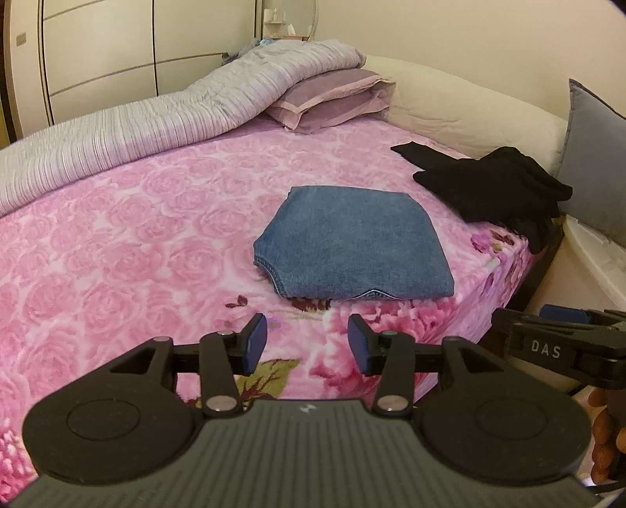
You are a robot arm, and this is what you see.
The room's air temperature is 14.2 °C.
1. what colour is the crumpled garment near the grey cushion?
The crumpled garment is black.
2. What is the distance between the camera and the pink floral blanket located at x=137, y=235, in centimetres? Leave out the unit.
50.2
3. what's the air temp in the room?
The room's air temperature is 14.2 °C.
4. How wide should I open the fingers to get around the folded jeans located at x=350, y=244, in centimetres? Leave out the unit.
28.5
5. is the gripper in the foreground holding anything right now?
No, nothing, its jaws are empty.
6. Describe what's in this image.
A black gripper faces a bed with a pink rose-patterned cover, with folded denim and a crumpled black garment lying on it, pillows and a rolled-back striped quilt behind, and another gripper partly visible at the right.
